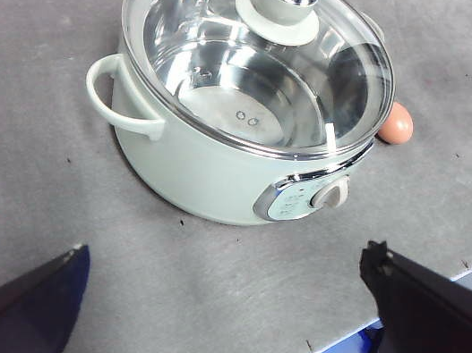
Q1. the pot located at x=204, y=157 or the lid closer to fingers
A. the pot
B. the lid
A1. A

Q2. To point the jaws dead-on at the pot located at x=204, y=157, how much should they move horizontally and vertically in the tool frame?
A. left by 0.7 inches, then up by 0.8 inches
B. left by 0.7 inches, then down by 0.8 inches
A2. B

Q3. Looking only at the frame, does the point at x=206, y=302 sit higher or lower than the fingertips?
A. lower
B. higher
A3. A

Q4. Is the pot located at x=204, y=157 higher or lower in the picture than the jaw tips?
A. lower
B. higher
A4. B

